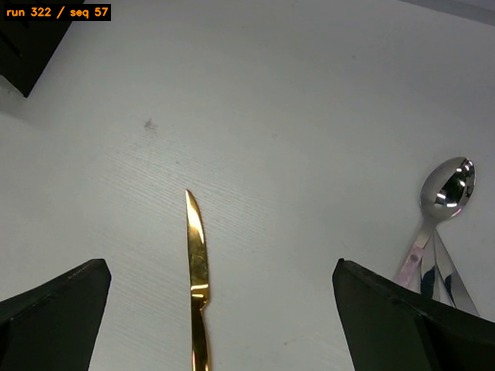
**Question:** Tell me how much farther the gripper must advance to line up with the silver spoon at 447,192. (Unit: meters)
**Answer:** 0.164 m.

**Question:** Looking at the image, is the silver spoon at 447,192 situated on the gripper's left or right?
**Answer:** Right.

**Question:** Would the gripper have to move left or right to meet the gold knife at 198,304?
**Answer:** Left.

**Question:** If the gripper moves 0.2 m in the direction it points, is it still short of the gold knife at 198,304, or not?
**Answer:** No.

